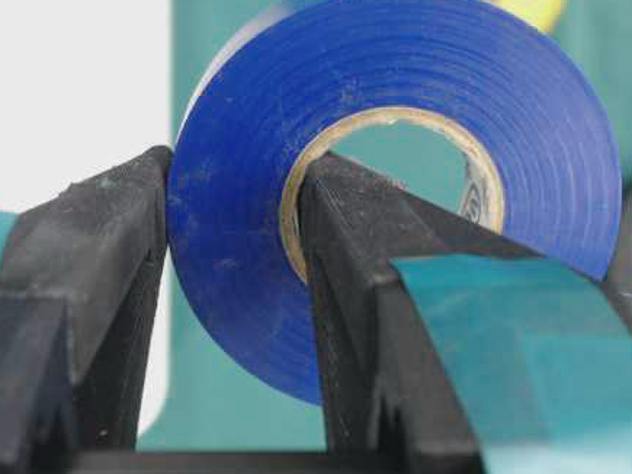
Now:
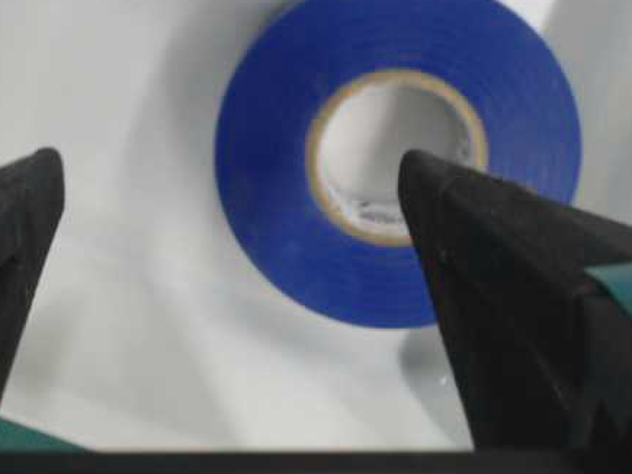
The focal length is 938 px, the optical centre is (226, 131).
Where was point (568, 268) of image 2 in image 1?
on the gripper
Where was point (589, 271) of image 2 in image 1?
on the gripper
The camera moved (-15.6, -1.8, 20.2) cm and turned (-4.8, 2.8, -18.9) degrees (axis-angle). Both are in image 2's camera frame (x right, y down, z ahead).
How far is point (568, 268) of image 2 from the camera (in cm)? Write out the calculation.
Same point in image 1: it moves with the camera, so can't triangulate
Depth ≈ 10.5 cm
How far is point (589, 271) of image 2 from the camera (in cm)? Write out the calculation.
Same point in image 1: it moves with the camera, so can't triangulate
Depth ≈ 10.4 cm
